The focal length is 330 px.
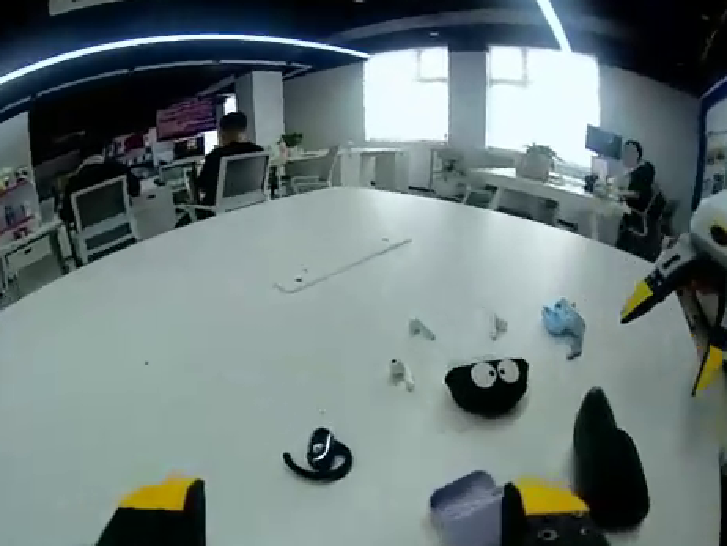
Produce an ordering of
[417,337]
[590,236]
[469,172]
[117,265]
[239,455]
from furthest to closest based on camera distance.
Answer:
[469,172]
[590,236]
[117,265]
[417,337]
[239,455]

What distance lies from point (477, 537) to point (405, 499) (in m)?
0.060

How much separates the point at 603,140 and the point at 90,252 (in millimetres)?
5131

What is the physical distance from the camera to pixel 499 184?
216.1 centimetres

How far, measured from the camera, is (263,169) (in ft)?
6.889

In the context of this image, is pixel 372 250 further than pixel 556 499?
Yes

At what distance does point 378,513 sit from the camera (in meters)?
0.166

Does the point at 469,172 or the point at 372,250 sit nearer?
the point at 372,250

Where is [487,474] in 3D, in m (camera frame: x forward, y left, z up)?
(0.173, -0.081, -0.125)

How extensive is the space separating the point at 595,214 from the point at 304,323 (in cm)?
211.7

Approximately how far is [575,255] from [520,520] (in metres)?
0.690

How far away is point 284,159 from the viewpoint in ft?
12.126

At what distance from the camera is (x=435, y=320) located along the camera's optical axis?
37.7cm

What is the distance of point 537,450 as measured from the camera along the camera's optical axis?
20.3cm

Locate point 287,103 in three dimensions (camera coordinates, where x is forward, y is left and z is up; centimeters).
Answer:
(627.2, 154.6, 366.5)

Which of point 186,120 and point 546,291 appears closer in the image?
point 546,291

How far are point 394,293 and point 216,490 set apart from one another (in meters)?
0.322

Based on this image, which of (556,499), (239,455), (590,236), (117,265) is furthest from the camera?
(590,236)

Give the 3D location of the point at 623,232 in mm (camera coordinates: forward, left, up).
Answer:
(2574, -2598, 543)

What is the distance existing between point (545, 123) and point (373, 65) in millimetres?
3012

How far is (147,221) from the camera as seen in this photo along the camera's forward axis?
229.1 centimetres

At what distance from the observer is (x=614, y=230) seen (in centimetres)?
226.3

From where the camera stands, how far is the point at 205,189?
201.6 cm
